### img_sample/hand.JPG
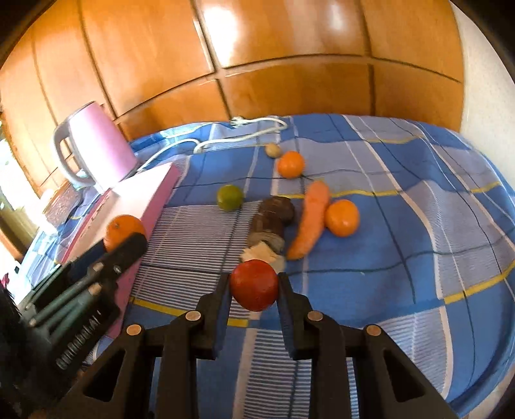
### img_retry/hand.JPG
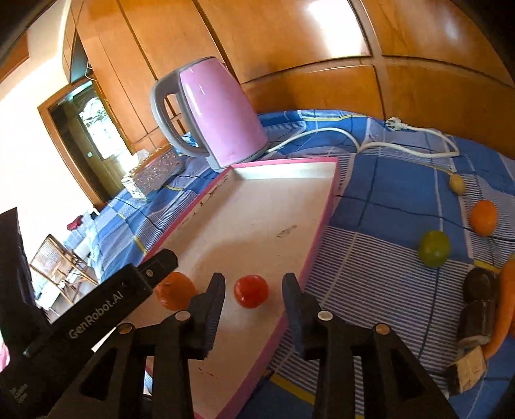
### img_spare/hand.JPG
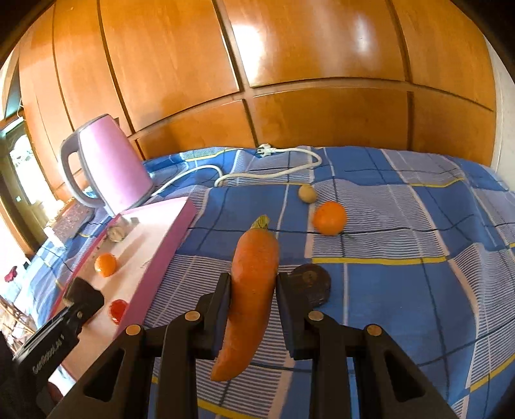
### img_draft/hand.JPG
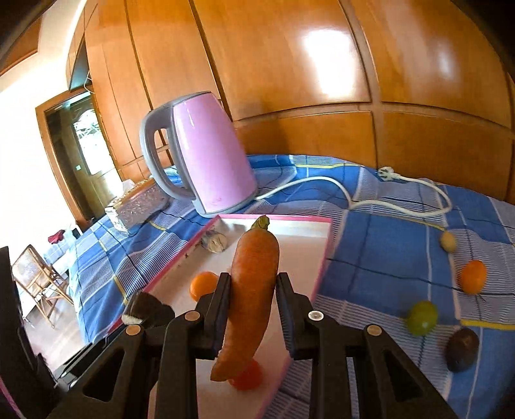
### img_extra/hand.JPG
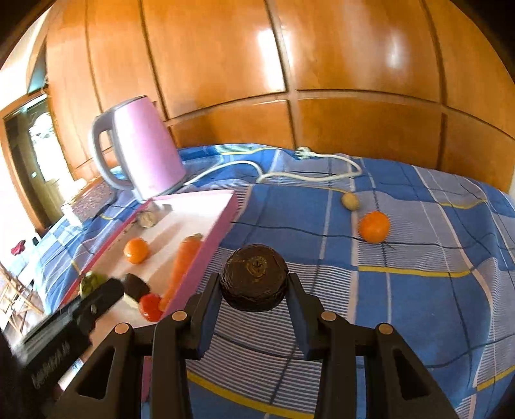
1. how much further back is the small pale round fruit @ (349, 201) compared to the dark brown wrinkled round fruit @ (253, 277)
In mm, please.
How much farther the small pale round fruit @ (349, 201) is than the dark brown wrinkled round fruit @ (253, 277) from the camera: 157 millimetres.
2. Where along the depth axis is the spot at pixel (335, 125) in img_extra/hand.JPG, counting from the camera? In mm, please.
Looking through the camera, the spot at pixel (335, 125) in img_extra/hand.JPG is about 388 millimetres away.
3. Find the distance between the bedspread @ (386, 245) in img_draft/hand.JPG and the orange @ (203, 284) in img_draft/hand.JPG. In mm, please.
The bedspread @ (386, 245) in img_draft/hand.JPG and the orange @ (203, 284) in img_draft/hand.JPG are 228 millimetres apart.
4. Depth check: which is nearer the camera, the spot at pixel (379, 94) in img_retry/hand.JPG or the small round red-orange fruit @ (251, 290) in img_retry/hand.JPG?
Between the spot at pixel (379, 94) in img_retry/hand.JPG and the small round red-orange fruit @ (251, 290) in img_retry/hand.JPG, the one closer to the camera is the small round red-orange fruit @ (251, 290) in img_retry/hand.JPG.
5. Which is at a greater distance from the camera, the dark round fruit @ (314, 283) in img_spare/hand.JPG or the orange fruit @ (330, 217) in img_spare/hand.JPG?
Seen from the camera, of the dark round fruit @ (314, 283) in img_spare/hand.JPG and the orange fruit @ (330, 217) in img_spare/hand.JPG the further one is the orange fruit.
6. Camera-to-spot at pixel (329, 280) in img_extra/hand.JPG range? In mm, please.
The z-distance from the camera to the spot at pixel (329, 280) in img_extra/hand.JPG is 185 millimetres.
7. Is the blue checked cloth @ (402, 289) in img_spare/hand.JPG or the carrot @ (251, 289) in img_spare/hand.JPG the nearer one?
Depth-wise, of the blue checked cloth @ (402, 289) in img_spare/hand.JPG and the carrot @ (251, 289) in img_spare/hand.JPG, the nearer is the carrot.
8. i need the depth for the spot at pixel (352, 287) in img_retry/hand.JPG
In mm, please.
Along the camera's viewing axis, the spot at pixel (352, 287) in img_retry/hand.JPG is 143 millimetres out.
